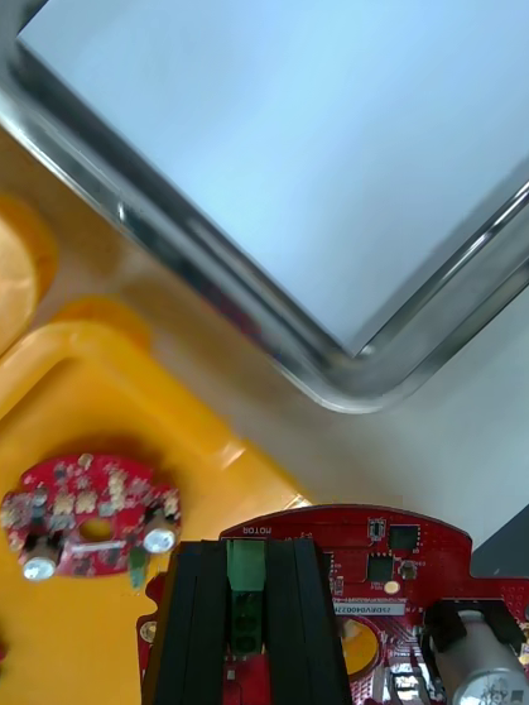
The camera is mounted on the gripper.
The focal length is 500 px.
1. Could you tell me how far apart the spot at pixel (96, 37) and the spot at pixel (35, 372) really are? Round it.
Estimated: 14 cm.
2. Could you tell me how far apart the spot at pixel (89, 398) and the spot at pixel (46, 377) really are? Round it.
Estimated: 2 cm.
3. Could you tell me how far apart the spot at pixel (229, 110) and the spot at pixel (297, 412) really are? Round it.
Estimated: 16 cm.
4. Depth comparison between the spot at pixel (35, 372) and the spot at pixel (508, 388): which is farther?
The spot at pixel (508, 388) lies farther out.
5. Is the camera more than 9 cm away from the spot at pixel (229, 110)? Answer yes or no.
yes
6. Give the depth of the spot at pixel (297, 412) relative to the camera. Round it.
It's roughly 28 cm from the lens.
